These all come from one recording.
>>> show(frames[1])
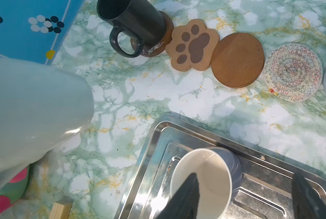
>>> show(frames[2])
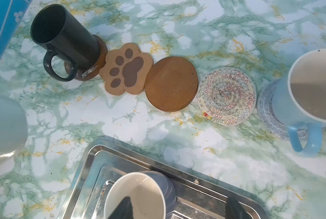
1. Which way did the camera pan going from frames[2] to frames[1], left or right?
left
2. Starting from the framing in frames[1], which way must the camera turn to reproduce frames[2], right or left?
right
